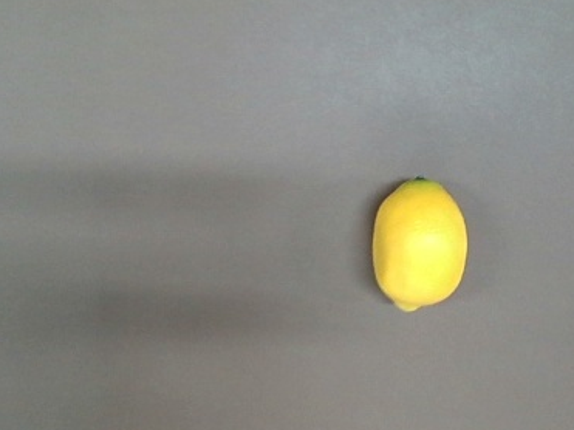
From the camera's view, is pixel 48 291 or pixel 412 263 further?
pixel 48 291

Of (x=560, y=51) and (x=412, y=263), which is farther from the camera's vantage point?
(x=560, y=51)

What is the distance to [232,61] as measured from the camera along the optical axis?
0.416m

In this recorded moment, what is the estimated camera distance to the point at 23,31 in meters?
0.416

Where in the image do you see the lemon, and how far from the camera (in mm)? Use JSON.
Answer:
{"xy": [420, 245], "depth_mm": 380}

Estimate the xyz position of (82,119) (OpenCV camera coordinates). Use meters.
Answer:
(-0.139, -0.064, 0.425)

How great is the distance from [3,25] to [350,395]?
35.7 centimetres

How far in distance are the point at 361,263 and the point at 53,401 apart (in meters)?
0.261

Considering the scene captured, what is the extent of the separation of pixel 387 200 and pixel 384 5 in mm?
129

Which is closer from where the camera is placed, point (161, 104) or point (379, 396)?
point (161, 104)

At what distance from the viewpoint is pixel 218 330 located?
1.474 ft

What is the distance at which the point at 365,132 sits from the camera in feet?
1.386

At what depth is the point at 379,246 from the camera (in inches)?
15.68

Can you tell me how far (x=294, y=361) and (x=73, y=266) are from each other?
0.178m

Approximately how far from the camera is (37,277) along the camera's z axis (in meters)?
0.445

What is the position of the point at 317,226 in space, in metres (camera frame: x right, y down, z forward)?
(0.023, 0.009, 0.434)

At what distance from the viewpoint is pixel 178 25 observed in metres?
0.413

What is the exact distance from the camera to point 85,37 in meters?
0.416
